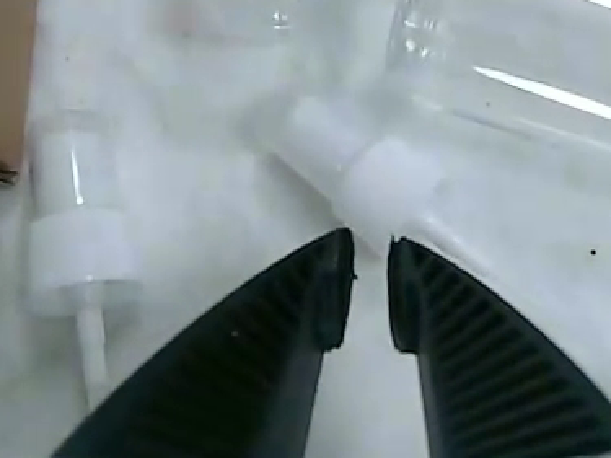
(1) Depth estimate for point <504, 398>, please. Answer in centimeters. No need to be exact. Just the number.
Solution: 10
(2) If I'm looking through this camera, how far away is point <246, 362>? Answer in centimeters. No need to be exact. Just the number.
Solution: 11
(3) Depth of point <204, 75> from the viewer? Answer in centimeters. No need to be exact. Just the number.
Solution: 19
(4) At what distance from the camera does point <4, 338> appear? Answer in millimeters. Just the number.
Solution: 180
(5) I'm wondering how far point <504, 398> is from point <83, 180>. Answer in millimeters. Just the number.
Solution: 124
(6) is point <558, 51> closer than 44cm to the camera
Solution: yep
